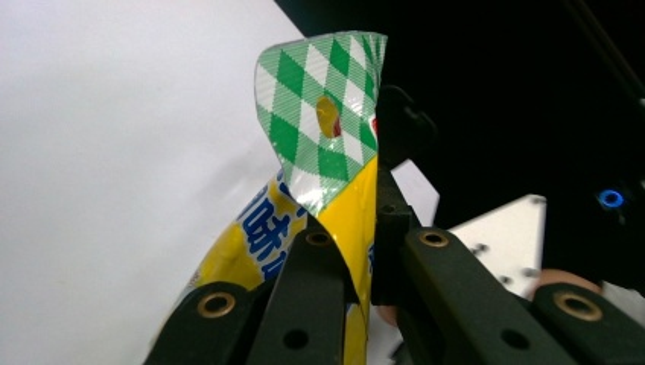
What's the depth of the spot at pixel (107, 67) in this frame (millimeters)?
Roughly 294 mm.

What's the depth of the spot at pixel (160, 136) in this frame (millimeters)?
Roughly 298 mm.

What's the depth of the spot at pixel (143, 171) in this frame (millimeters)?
Roughly 273 mm.

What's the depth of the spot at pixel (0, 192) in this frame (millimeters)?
Roughly 207 mm.

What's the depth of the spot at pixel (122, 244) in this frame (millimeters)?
Roughly 238 mm.

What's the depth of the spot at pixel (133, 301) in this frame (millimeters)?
Roughly 226 mm.

